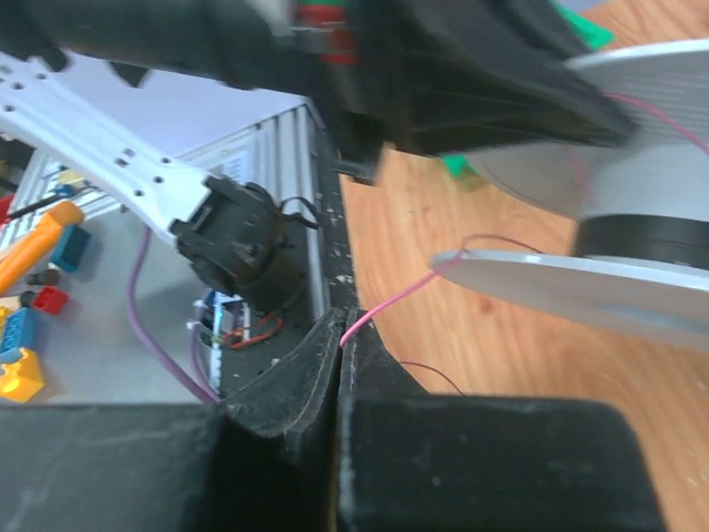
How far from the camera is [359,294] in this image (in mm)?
473

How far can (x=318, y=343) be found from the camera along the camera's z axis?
11.2 cm

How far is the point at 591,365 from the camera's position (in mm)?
357

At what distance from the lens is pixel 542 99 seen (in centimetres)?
14.5

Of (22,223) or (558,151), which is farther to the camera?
(22,223)

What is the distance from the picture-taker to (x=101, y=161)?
371mm

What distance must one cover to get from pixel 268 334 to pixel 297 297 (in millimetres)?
46

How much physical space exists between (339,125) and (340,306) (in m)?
0.354

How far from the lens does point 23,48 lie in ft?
0.576

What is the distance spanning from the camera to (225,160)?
2.238ft

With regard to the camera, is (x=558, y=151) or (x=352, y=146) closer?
(x=352, y=146)

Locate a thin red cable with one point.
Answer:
(394, 298)

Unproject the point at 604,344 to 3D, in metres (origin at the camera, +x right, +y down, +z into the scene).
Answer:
(0.192, 0.060, 0.361)

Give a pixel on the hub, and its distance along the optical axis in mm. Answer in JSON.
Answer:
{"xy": [705, 188], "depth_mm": 163}

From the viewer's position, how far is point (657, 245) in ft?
0.552

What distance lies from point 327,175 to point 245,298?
0.726ft

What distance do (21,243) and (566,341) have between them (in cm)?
73.9

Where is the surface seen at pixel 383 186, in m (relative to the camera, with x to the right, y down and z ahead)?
(0.033, -0.090, 0.538)

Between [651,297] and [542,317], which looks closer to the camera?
[651,297]
